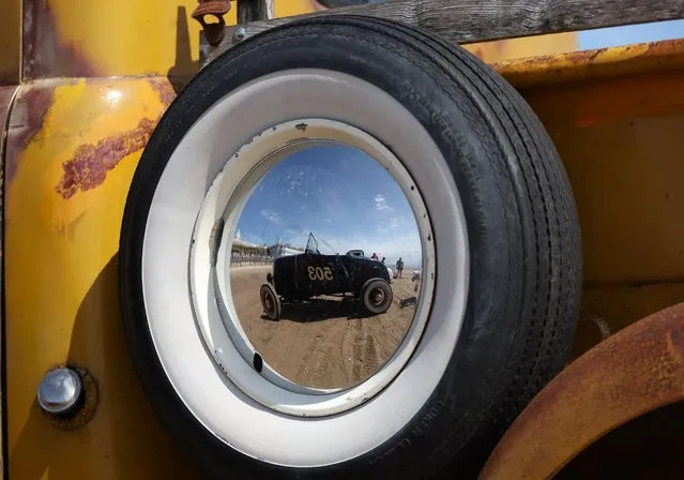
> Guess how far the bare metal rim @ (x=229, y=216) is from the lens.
Approximately 163.9 centimeters
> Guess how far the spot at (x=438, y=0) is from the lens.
Approximately 167.4 centimeters
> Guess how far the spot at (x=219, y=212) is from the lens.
Approximately 163.9 centimeters
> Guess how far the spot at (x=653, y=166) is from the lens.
Approximately 150.6 centimeters
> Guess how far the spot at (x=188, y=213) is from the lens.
Approximately 162.6 centimeters
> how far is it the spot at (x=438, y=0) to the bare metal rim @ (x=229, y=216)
Approximately 44.7 centimeters
